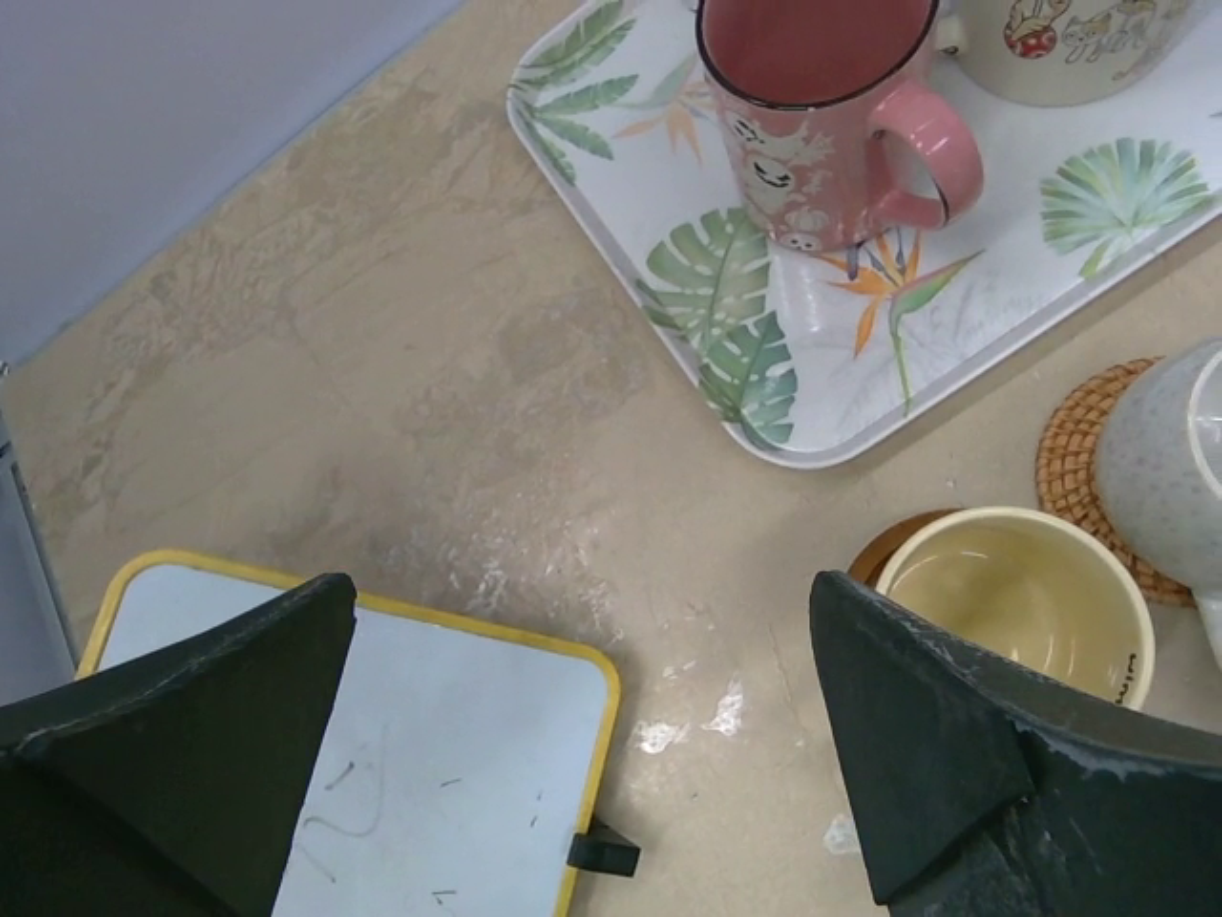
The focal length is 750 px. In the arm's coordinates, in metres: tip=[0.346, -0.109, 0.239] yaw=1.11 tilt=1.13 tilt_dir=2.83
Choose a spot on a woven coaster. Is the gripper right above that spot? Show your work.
Woven coaster: at (1072, 434)
Going straight down, the gripper lands at: (735, 637)
Gap right in the picture ~ 0.154 m
Gap up in the picture ~ 0.084 m
Picture right, in the arm's axes = (cos(yaw), sin(yaw)) = (cos(1.11), sin(1.11)) = (0.445, 0.896)
Picture up, in the arm's axes = (-sin(yaw), cos(yaw)) = (-0.896, 0.445)
Move = gap right * picture right + gap up * picture up = 0.154 * (0.445, 0.896) + 0.084 * (-0.896, 0.445) = (-0.007, 0.175) m
Goal = tip + move = (0.346, -0.109) + (-0.007, 0.175) = (0.339, 0.066) m
Length of the move = sqrt((-0.007)**2 + 0.175**2) = 0.175 m
Lined up (within 0.02 m)? 0.175 >= 0.02, so no
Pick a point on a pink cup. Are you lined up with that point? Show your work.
Pink cup: at (816, 77)
Going straight down, the gripper lands at: (735, 637)
Gap right in the picture ~ 0.057 m
Gap up in the picture ~ 0.233 m
Picture right, in the arm's axes = (cos(yaw), sin(yaw)) = (cos(1.11), sin(1.11)) = (0.445, 0.896)
Picture up, in the arm's axes = (-sin(yaw), cos(yaw)) = (-0.896, 0.445)
Move = gap right * picture right + gap up * picture up = 0.057 * (0.445, 0.896) + 0.233 * (-0.896, 0.445) = (-0.183, 0.155) m
Goal = tip + move = (0.346, -0.109) + (-0.183, 0.155) = (0.163, 0.046) m
Length of the move = sqrt((-0.183)**2 + 0.155**2) = 0.240 m
Lined up (within 0.02 m)? 0.240 >= 0.02, so no
